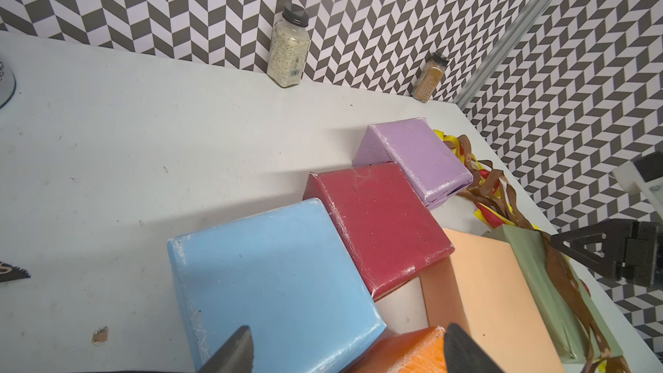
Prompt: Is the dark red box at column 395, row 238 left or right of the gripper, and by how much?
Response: right by 7.3 centimeters

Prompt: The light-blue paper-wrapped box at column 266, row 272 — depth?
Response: about 20.3 centimeters

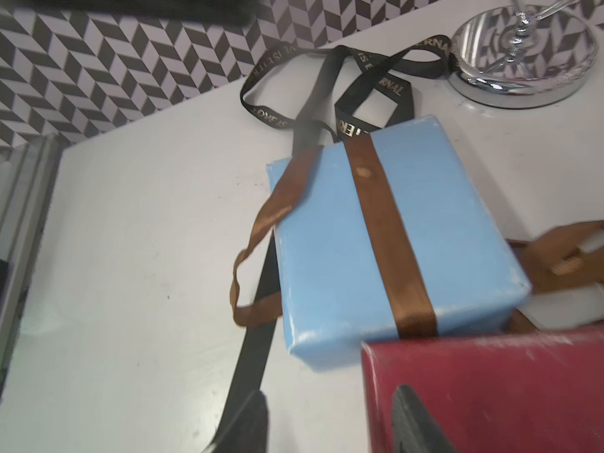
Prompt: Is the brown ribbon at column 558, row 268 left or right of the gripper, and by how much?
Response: right by 18.2 centimeters

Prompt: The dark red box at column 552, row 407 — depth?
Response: about 11.6 centimeters

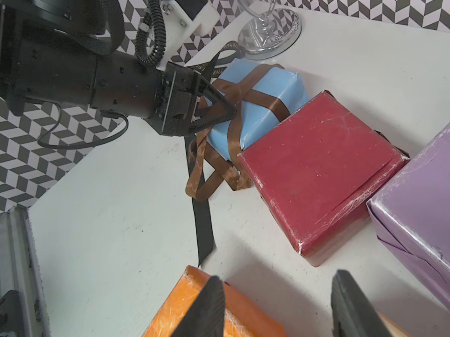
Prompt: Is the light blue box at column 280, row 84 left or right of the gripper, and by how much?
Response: right by 2.5 centimeters

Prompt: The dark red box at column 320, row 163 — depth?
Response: about 26.6 centimeters

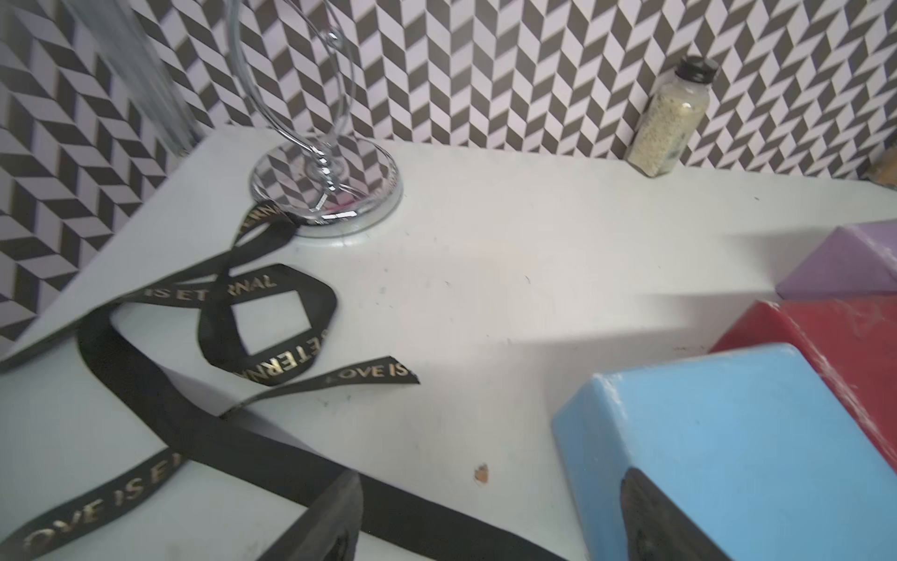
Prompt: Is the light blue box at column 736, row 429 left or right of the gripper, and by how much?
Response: right by 13.6 centimeters

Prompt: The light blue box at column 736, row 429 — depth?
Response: about 15.8 centimeters

